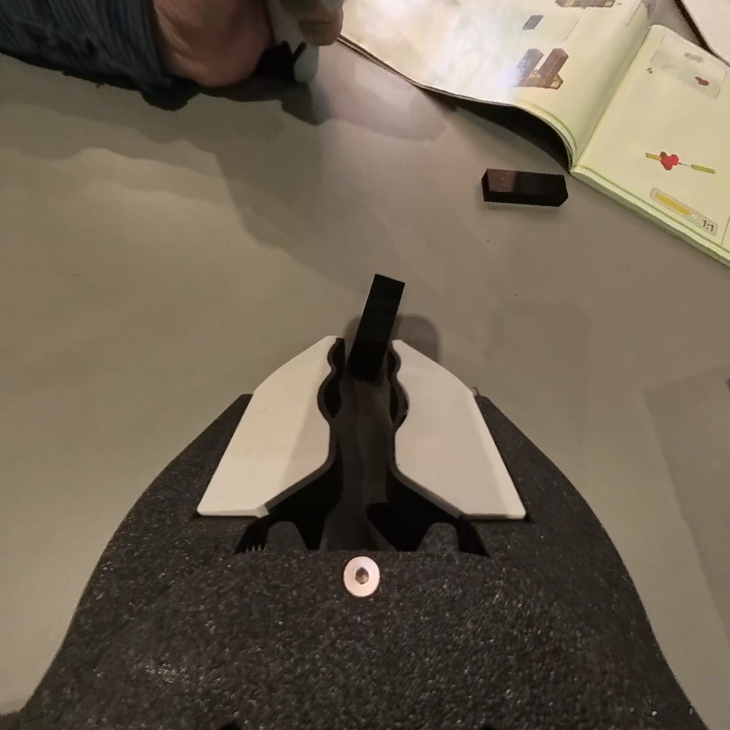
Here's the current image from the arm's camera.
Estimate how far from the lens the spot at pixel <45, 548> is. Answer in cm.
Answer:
Maybe 11.8 cm.
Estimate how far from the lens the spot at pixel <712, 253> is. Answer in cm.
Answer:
Maybe 18.8 cm.
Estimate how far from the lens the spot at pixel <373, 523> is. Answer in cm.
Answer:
Maybe 13.2 cm.
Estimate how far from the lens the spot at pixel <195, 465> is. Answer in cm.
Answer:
Maybe 7.2 cm.
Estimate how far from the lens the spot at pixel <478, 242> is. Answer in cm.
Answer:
Maybe 17.5 cm.
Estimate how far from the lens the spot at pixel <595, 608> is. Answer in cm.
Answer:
Maybe 5.0 cm.
